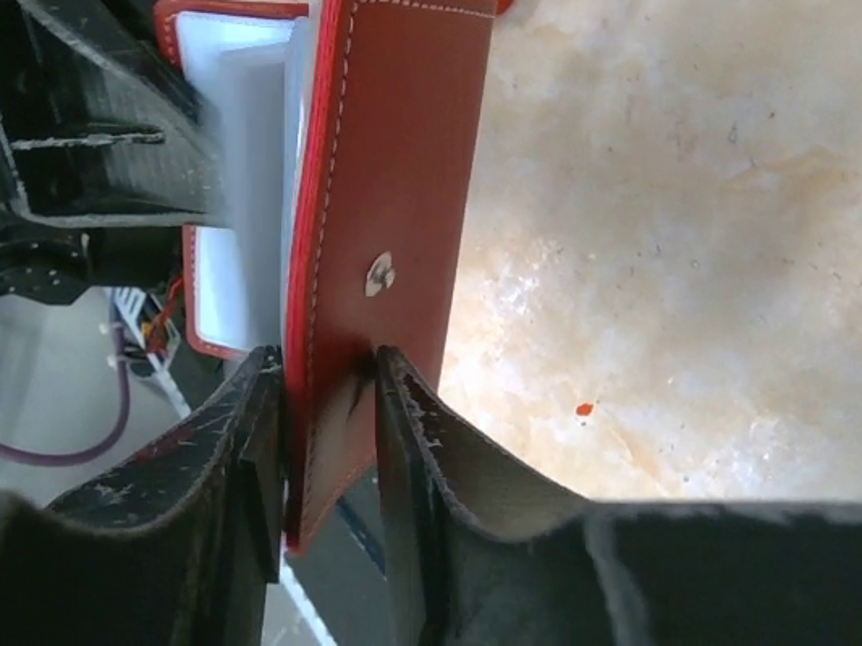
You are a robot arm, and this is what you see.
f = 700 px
The red cover at (405,31) sits 7 centimeters from the gripper's fingertips.
